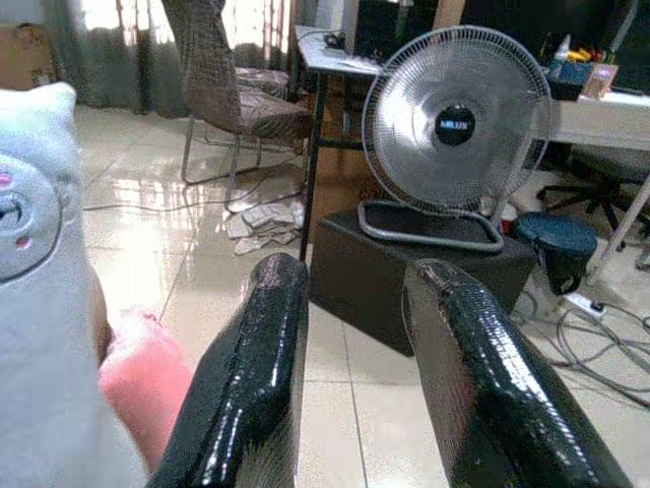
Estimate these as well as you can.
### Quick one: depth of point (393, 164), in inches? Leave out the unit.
42.0

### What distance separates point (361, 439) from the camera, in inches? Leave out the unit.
37.2

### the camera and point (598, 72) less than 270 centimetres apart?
Yes.

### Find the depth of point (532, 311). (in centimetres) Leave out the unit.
133.2

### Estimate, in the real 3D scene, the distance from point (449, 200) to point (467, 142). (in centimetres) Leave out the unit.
15.0

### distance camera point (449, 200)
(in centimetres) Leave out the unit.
106.6

